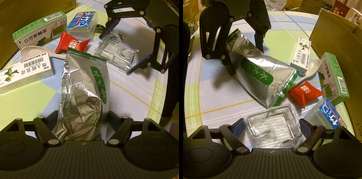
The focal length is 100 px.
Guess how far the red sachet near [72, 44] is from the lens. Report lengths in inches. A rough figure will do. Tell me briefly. Close to 7 inches.
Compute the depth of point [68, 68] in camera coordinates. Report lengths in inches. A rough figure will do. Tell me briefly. Around 5 inches.
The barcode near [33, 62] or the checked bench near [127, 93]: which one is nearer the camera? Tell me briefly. The barcode.
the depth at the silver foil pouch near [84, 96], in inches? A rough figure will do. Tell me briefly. Depth: 5 inches.
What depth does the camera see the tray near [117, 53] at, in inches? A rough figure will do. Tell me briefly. Its depth is about 8 inches.
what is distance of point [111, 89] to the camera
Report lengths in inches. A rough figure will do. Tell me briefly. That's 8 inches.
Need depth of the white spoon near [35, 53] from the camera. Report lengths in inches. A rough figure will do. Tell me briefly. The camera is 7 inches from the white spoon near [35, 53].
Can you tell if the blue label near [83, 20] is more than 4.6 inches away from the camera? yes
